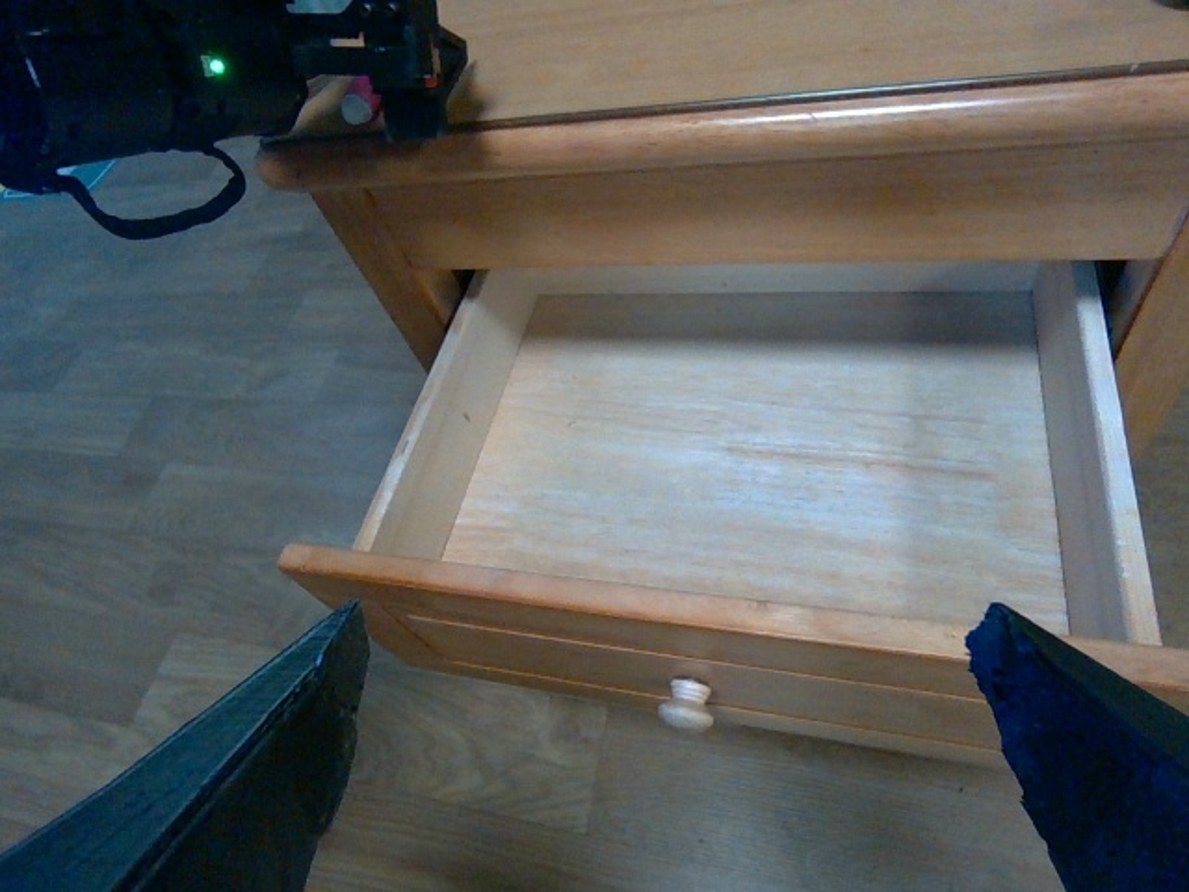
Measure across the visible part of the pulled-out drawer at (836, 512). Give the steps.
Actual size ~ 34.5 cm
Edge pixels: (370, 512), (1136, 512)
Apparent size = 1136 - 370 = 766 px
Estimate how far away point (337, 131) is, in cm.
37.3
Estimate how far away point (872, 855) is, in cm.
56.7
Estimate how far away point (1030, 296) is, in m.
0.441
